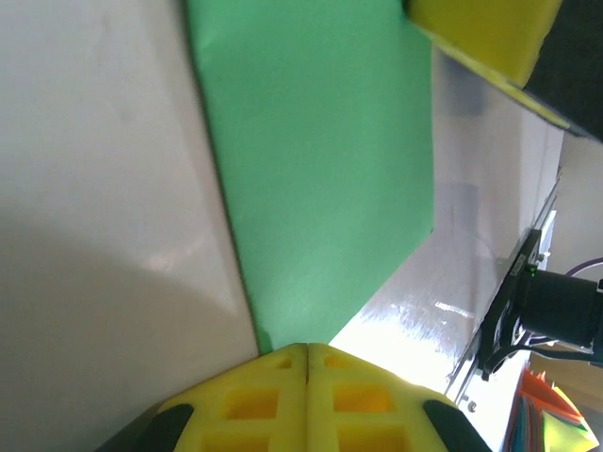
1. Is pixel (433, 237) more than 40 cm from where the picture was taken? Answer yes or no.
No.
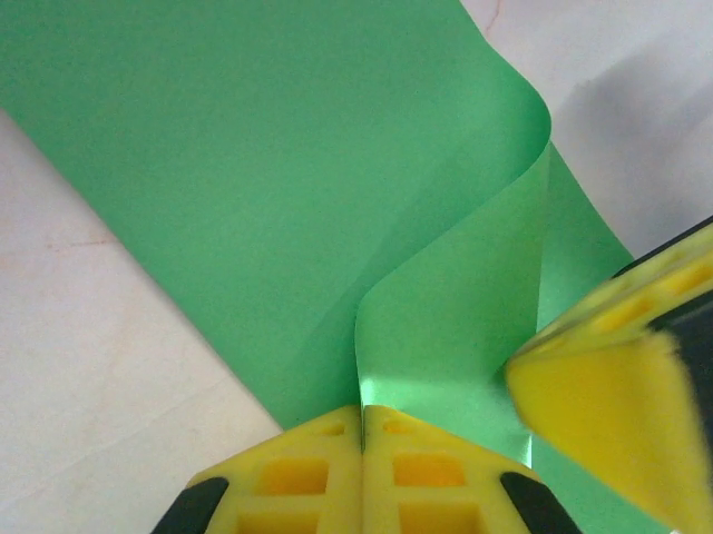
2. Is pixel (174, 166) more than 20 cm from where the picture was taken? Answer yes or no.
No.
